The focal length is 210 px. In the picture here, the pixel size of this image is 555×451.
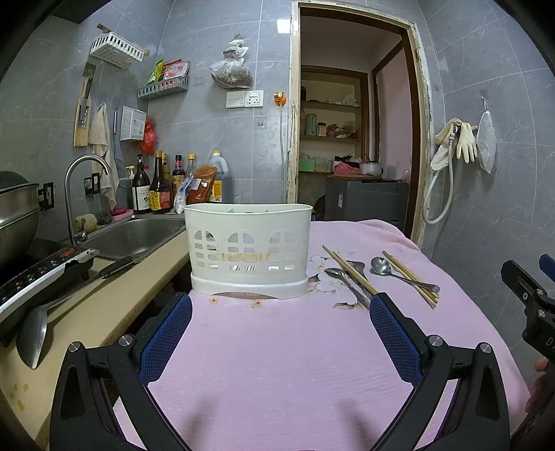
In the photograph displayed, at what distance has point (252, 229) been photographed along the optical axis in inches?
10.70

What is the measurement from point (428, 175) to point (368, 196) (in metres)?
0.462

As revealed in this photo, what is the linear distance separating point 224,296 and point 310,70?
94.15 inches

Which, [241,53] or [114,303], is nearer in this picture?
[114,303]

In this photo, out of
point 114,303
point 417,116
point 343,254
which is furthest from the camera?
point 417,116

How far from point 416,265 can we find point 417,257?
50 mm

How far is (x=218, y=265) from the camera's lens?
0.290 m

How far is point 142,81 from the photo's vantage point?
70.7cm

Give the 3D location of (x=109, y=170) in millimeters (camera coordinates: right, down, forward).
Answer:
(-650, -242, 597)

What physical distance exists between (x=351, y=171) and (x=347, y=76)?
1136 millimetres

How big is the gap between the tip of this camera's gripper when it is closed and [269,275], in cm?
16.4

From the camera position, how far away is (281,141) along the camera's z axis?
0.890m

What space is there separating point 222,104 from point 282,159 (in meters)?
0.393

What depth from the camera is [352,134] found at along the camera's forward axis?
2034 mm

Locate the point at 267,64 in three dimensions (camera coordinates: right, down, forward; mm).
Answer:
(-51, -796, 768)

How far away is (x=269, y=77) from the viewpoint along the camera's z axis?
0.792 m

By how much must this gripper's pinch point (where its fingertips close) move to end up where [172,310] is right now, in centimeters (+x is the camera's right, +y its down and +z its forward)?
(-5.0, 0.2, -4.3)

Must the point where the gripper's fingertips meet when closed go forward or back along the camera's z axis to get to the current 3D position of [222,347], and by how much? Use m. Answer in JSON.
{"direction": "forward", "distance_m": 0.072}

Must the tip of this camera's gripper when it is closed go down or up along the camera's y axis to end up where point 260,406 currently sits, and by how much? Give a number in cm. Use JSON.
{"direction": "down", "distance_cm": 11.1}

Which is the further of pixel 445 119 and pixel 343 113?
pixel 343 113

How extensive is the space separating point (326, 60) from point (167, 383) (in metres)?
2.623

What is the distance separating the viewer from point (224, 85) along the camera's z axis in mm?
775

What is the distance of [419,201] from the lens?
0.962 meters

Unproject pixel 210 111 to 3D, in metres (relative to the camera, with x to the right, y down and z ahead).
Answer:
(-0.319, -0.573, 0.846)

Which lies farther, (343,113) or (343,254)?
(343,113)

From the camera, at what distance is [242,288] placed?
0.294 meters

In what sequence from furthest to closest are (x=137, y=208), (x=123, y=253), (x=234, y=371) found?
(x=137, y=208)
(x=123, y=253)
(x=234, y=371)
